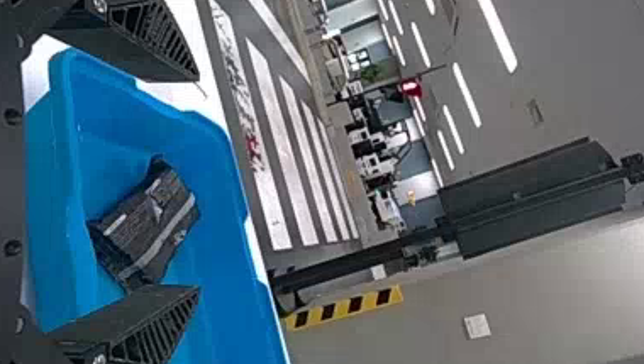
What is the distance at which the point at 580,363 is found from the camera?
1.994 meters

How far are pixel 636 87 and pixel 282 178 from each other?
2751 millimetres

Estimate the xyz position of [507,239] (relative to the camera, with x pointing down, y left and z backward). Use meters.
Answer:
(0.258, -0.830, -1.615)

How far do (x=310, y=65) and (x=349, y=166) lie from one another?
2.163 m

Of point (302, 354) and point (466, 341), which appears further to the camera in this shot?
point (302, 354)

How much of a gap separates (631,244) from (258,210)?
228.5 cm

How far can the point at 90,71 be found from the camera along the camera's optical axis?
11.39 inches

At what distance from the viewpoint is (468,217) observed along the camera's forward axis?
1559 mm

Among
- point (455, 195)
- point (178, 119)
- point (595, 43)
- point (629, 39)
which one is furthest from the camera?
point (595, 43)

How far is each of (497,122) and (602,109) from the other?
2537 millimetres

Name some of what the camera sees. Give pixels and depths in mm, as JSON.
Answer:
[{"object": "packet", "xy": [149, 222], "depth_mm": 342}]

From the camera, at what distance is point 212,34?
2780mm

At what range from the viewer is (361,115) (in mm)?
8208

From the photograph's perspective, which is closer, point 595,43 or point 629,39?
point 629,39

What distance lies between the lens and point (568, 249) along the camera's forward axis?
6.799 ft

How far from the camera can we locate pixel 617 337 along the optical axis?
6.436ft

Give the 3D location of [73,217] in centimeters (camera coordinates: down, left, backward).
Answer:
(2.2, 15.6, -23.4)

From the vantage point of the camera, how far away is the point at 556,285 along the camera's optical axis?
6.791 feet
